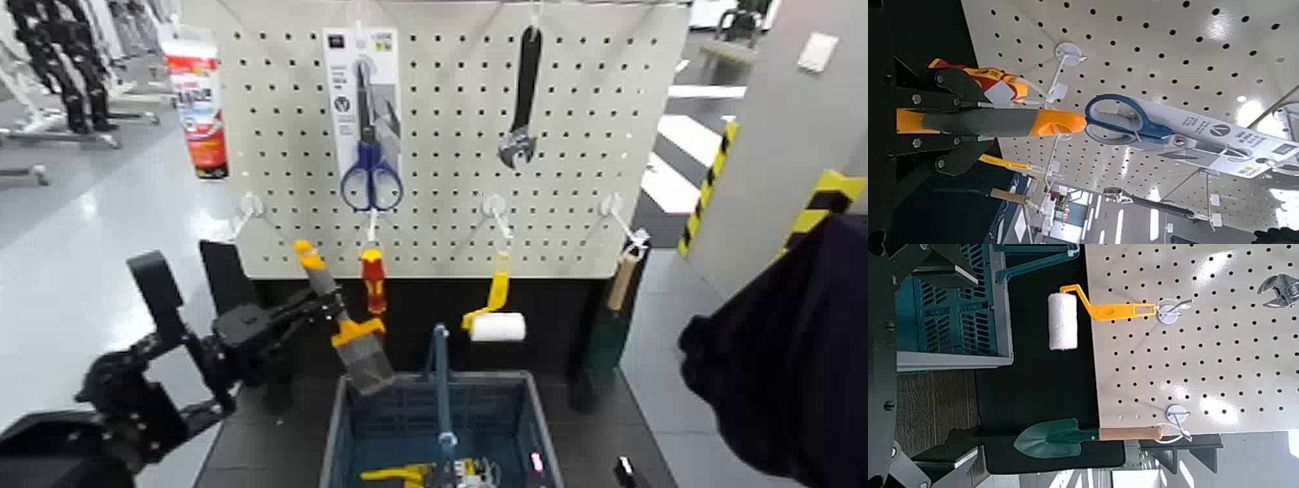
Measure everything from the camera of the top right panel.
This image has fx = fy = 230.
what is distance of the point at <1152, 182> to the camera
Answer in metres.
Approximately 0.478 metres.

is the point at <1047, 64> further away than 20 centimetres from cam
yep

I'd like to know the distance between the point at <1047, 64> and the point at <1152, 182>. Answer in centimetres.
Roughly 33.6 centimetres in a straight line.

